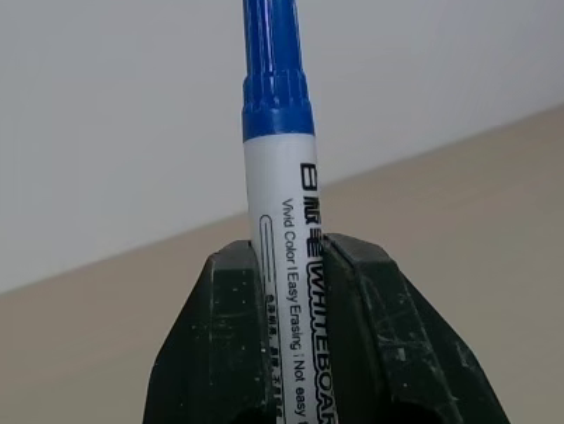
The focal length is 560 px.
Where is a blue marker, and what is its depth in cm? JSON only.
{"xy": [275, 222], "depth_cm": 9.4}
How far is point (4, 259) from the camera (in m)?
0.537
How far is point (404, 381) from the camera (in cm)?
6.1
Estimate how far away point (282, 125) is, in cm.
9.6
